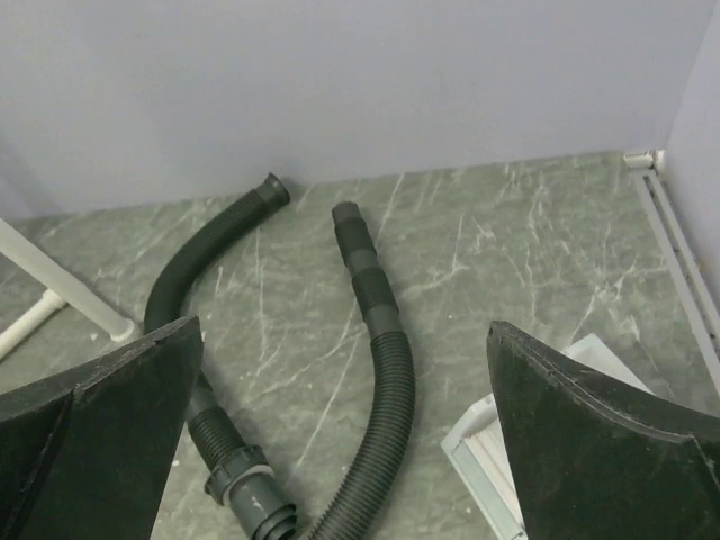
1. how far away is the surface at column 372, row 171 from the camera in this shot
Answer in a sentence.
From the viewpoint of this photo, the surface at column 372, row 171 is 78.4 centimeters away.
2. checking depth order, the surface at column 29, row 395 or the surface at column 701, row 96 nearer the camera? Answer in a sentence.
The nearer to the camera, of the surface at column 29, row 395 and the surface at column 701, row 96, is the surface at column 29, row 395.
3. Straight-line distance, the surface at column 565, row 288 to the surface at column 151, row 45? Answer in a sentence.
Measured point to point, the surface at column 565, row 288 and the surface at column 151, row 45 are 61.6 centimeters apart.
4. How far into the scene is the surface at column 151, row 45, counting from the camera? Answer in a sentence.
The surface at column 151, row 45 lies at roughly 63.4 centimeters from the camera.
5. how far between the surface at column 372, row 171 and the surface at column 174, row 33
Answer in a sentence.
The distance from the surface at column 372, row 171 to the surface at column 174, row 33 is 33.9 centimeters.
